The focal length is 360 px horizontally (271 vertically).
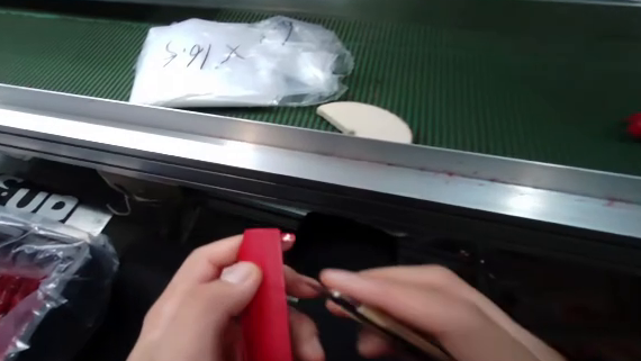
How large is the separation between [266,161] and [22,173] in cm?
47.6

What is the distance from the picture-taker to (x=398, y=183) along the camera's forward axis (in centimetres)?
33.8

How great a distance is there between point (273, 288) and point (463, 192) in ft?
0.767

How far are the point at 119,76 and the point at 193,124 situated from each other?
0.507 feet

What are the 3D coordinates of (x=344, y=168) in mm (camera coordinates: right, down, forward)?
(18, -14, 337)

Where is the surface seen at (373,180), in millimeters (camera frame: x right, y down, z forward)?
(41, 0, 336)

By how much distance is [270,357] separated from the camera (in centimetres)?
15.0

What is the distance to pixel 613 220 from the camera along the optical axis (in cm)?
36.9

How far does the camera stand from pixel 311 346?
0.169 m

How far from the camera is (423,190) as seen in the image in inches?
13.39

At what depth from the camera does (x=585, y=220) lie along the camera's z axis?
1.197ft

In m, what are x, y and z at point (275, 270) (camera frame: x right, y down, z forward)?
(-0.020, 0.053, 0.163)

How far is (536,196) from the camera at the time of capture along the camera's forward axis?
35.7cm

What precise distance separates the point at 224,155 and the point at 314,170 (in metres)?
0.084

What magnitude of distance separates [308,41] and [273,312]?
1.252ft

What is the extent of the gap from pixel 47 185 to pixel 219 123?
393 millimetres

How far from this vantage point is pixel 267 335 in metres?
0.153

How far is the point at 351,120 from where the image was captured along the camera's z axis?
0.368m
